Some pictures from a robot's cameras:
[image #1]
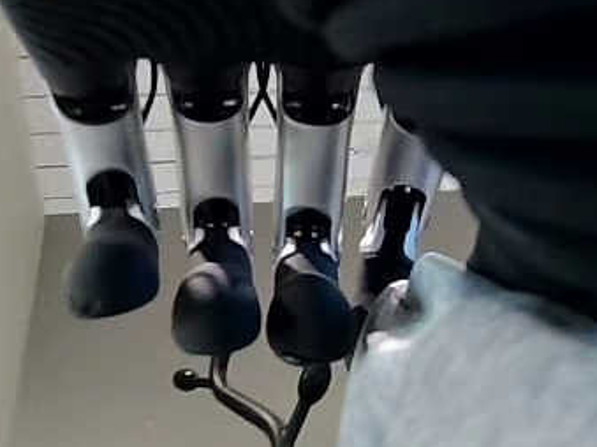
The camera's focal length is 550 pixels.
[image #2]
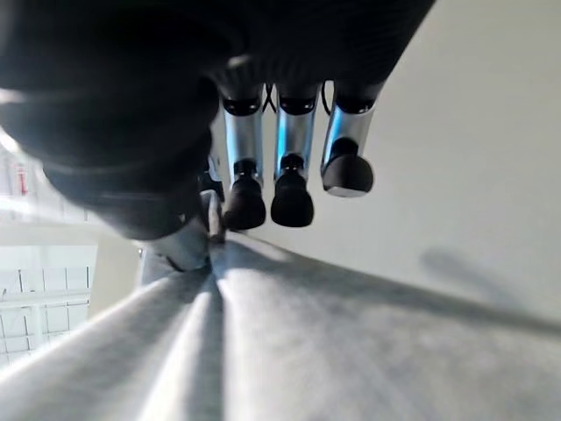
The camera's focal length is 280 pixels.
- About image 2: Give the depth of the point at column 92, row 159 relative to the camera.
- That's 6.4 cm.
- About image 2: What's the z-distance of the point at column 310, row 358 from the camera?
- I'd say 8.5 cm.
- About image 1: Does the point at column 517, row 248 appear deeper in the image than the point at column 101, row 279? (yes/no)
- No
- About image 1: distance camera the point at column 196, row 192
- Around 15.7 cm.
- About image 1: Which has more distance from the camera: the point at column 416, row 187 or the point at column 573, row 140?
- The point at column 416, row 187 is more distant.
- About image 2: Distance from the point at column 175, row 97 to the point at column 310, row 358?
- About 8.0 cm, straight-line.
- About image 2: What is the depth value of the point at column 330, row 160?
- Depth: 14.1 cm.
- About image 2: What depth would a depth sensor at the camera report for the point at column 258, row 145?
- About 14.9 cm.
